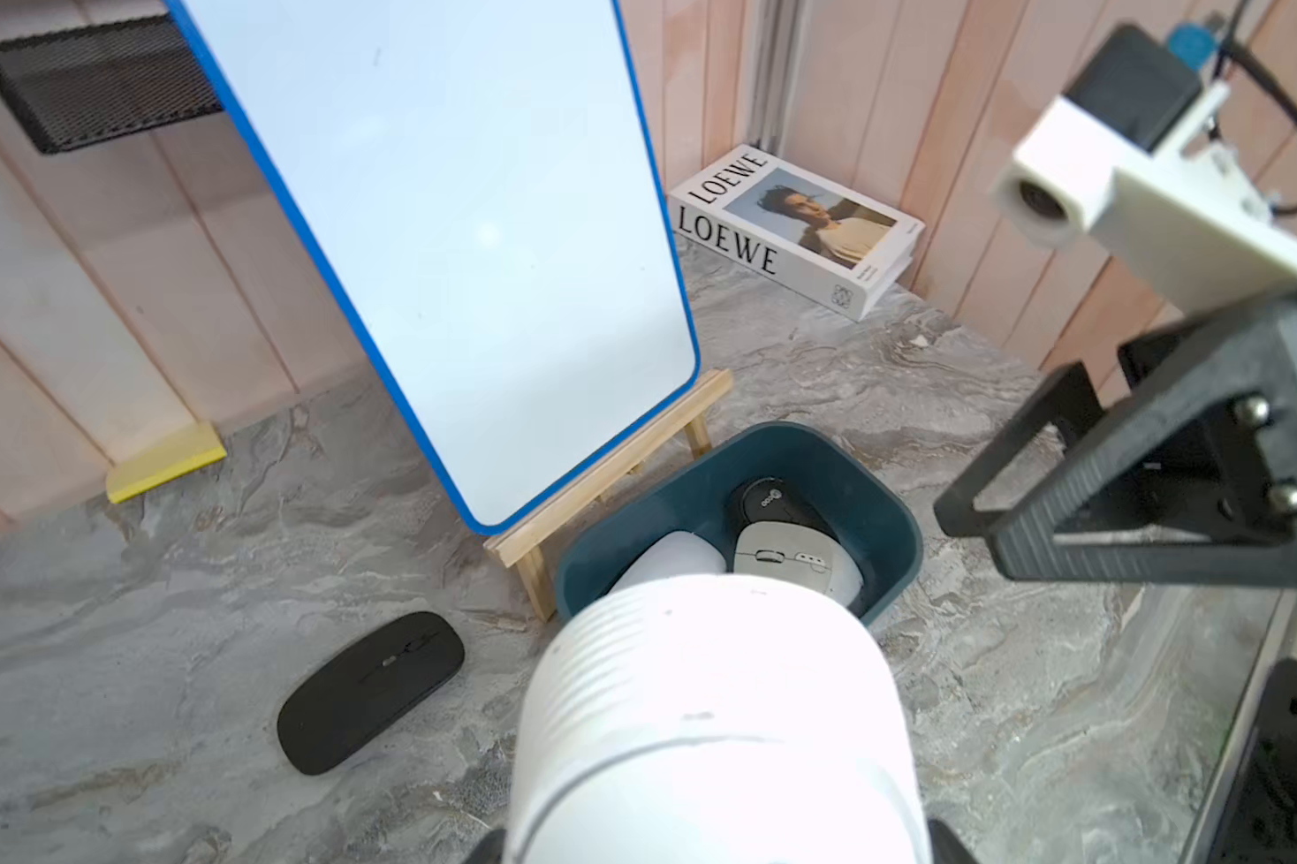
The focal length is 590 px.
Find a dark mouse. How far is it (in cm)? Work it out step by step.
Pixel: (390, 667)
Endpoints: (339, 653), (392, 722)
Apparent size = sqrt((392 - 339)**2 + (722 - 653)**2) = 87 px
Real size ~ 5.7 cm
Depth = focal length * real size / apparent size = 590 * 5.7 / 87 = 38.7 cm
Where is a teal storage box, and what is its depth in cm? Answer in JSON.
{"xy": [785, 450], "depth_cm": 47.8}
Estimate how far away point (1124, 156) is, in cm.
16.3
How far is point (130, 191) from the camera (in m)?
0.39
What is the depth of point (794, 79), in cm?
72.8
